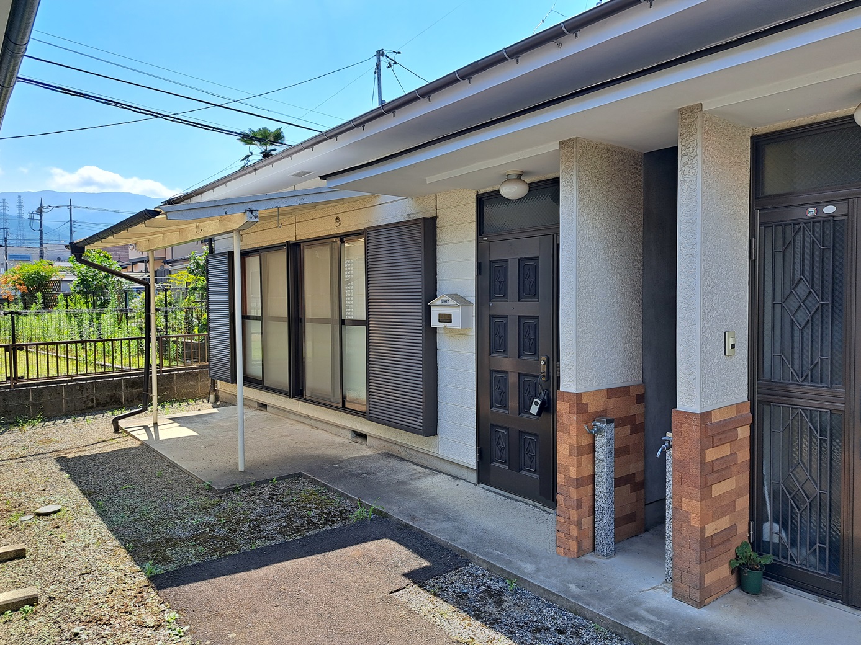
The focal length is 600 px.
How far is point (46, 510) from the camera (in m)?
4.54
